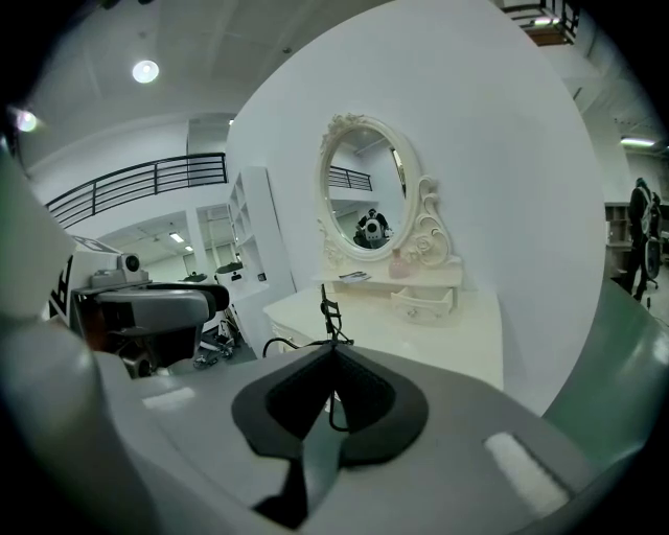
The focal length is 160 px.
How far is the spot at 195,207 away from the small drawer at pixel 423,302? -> 393.6 centimeters
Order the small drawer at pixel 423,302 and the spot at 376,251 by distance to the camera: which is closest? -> the small drawer at pixel 423,302
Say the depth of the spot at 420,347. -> 31.2 centimeters
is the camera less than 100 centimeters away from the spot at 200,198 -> no
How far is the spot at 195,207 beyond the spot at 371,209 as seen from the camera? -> 182.0 centimeters
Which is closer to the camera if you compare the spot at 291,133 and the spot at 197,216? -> the spot at 291,133
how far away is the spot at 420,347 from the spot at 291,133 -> 139.0 centimeters
